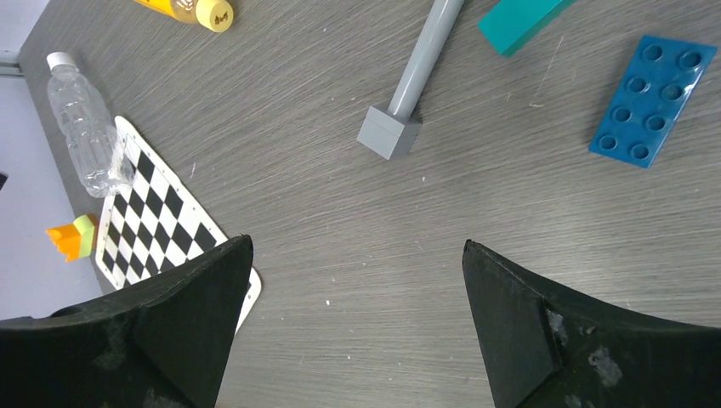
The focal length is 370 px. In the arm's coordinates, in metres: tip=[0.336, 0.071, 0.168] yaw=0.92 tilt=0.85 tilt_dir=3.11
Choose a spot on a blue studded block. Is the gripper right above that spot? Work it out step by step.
Blue studded block: pixel (669, 63)
Going straight down, the gripper lands at: (473, 190)
Error right in the image ~ 0.102 m
Error up in the image ~ 0.079 m
Image right, in the arm's axes = (cos(yaw), sin(yaw)) = (cos(0.92), sin(0.92)) = (0.606, 0.796)
Image up, in the arm's axes = (-sin(yaw), cos(yaw)) = (-0.796, 0.606)
Move = error right * image right + error up * image up = 0.102 * (0.606, 0.796) + 0.079 * (-0.796, 0.606) = (-0.001, 0.129) m
Goal = tip + move = (0.336, 0.071) + (-0.001, 0.129) = (0.335, 0.200) m
Length of the move = sqrt((-0.001)**2 + 0.129**2) = 0.129 m
Lined up (within 0.02 m)? 0.129 >= 0.02, so no
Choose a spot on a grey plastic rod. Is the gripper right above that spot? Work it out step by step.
Grey plastic rod: pixel (434, 42)
Going straight down, the gripper lands at: (473, 190)
Error right in the image ~ -0.025 m
Error up in the image ~ 0.102 m
Image right, in the arm's axes = (cos(yaw), sin(yaw)) = (cos(0.92), sin(0.92)) = (0.606, 0.796)
Image up, in the arm's axes = (-sin(yaw), cos(yaw)) = (-0.796, 0.606)
Move = error right * image right + error up * image up = -0.025 * (0.606, 0.796) + 0.102 * (-0.796, 0.606) = (-0.096, 0.042) m
Goal = tip + move = (0.336, 0.071) + (-0.096, 0.042) = (0.240, 0.113) m
Length of the move = sqrt((-0.096)**2 + 0.042**2) = 0.105 m
Lined up (within 0.02 m)? 0.105 >= 0.02, so no
